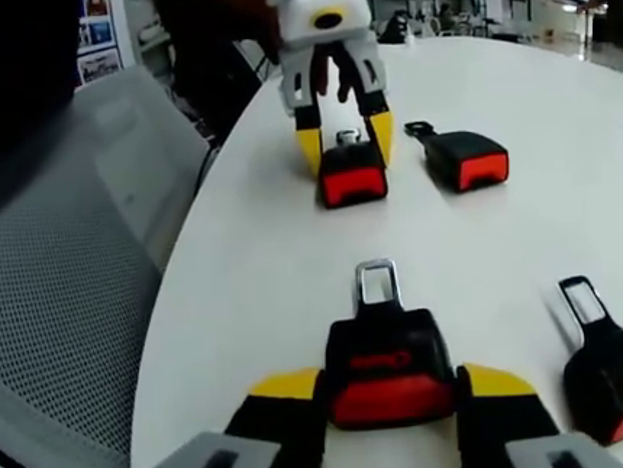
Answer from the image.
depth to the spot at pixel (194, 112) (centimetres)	118.8
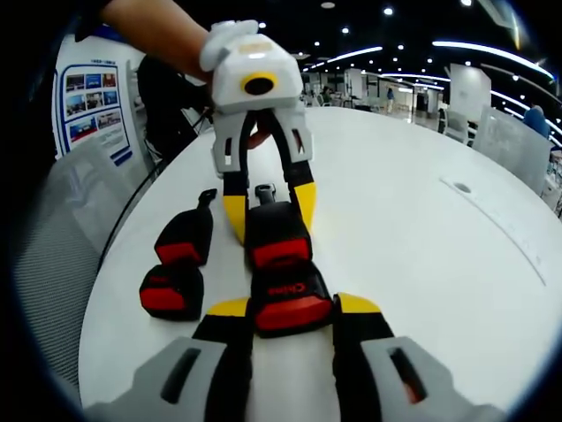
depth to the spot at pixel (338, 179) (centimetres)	27.3
